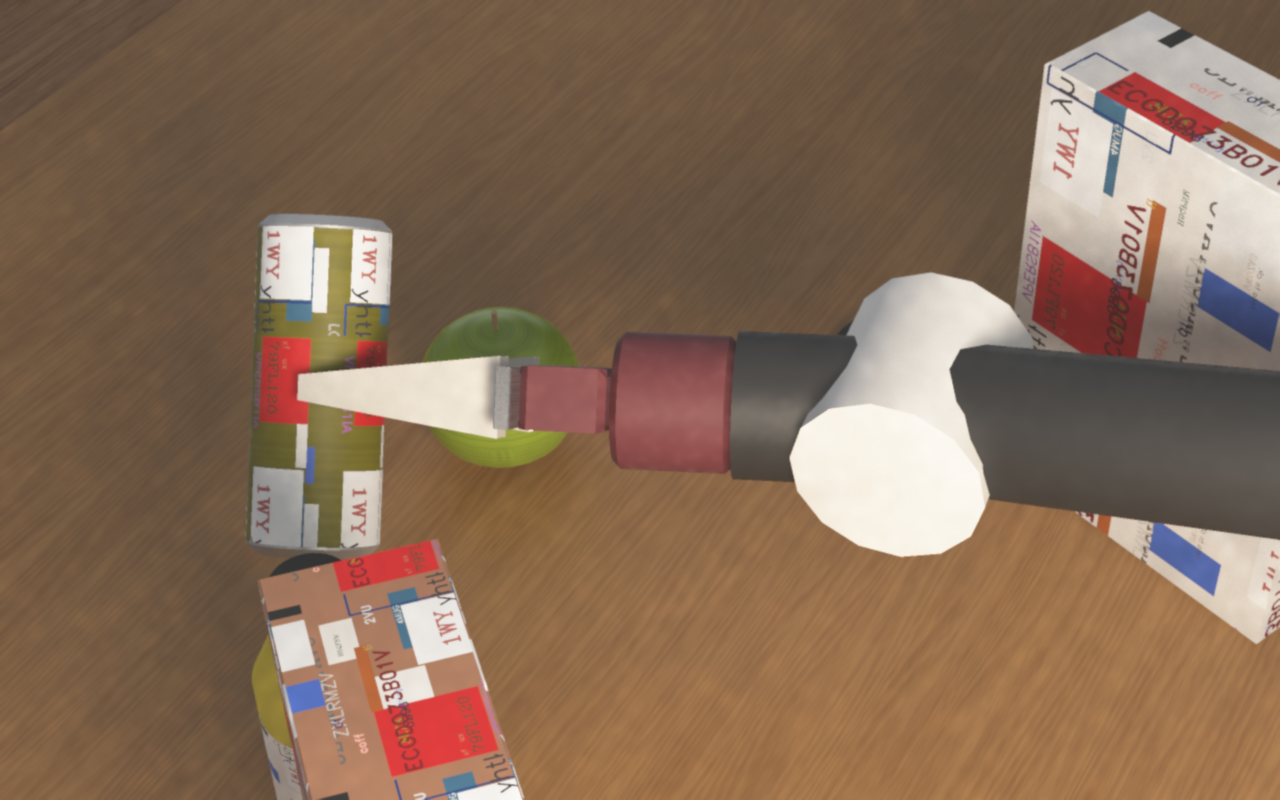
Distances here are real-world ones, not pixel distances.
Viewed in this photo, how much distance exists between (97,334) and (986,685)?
48.7 centimetres

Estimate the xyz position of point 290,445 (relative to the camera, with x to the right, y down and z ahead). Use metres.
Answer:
(-0.136, 0.018, 0.824)

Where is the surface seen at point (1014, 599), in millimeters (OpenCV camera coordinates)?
(165, 88, 934)

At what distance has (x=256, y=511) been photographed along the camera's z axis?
2.731ft

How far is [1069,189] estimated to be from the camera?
87.9 centimetres

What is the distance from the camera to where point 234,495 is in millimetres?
994

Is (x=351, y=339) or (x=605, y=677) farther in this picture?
(x=605, y=677)

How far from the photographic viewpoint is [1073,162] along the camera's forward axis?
0.869 m

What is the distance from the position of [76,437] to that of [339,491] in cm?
25.3

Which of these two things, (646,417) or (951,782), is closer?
(646,417)

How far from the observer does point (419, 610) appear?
0.652 metres

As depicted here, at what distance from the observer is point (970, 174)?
1170mm

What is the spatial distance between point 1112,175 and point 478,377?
27.0 cm

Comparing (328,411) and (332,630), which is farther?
(328,411)

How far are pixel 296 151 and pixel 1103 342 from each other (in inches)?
19.86

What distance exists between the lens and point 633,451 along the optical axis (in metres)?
0.817

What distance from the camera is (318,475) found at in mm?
823
